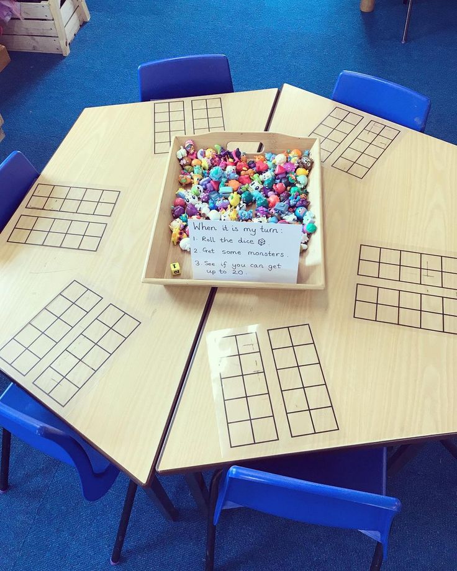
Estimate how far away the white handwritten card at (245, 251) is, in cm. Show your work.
Endpoints: (190, 249), (300, 254)
True size ≈ 25.9 cm
Size in the image = √((300 − 190)² + (254 − 249)²) = 110 px
Focal length ≈ 460 px
Depth = focal length × true size ÷ size in the image = 460 × 25.9 ÷ 110 = 108.3 cm
